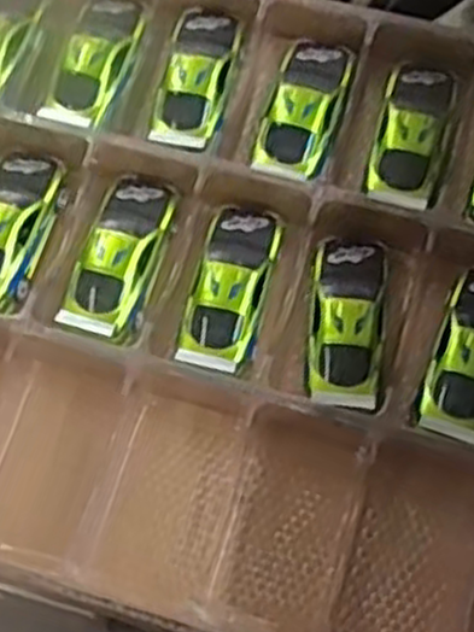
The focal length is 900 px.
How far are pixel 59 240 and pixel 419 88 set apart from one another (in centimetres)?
28.1

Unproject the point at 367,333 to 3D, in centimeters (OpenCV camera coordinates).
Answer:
(8.4, 1.2, 58.4)

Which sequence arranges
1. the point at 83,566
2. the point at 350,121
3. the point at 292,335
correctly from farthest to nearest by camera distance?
the point at 350,121
the point at 292,335
the point at 83,566

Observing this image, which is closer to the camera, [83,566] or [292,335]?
[83,566]

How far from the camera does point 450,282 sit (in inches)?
24.50

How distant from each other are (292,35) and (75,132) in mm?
177

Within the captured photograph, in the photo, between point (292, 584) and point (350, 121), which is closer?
point (292, 584)

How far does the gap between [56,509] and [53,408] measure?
0.229ft

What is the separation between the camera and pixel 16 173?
2.163 ft

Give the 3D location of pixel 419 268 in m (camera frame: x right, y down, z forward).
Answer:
(0.124, -0.031, 0.625)

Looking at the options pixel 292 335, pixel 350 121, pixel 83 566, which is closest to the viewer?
pixel 83 566

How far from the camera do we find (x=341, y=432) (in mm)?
560

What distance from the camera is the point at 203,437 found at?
1.978ft

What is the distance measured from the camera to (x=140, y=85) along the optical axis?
27.71 inches

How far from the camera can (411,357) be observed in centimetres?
62.3

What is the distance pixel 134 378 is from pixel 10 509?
0.401 ft

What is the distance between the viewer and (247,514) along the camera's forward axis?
0.578 m

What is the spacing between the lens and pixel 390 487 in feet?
1.904

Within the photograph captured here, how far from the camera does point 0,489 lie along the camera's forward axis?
0.585 metres

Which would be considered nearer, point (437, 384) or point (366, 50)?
point (437, 384)

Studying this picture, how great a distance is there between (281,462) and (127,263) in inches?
6.69

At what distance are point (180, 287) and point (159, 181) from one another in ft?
0.265

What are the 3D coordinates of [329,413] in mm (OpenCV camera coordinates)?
(58, 61, 564)
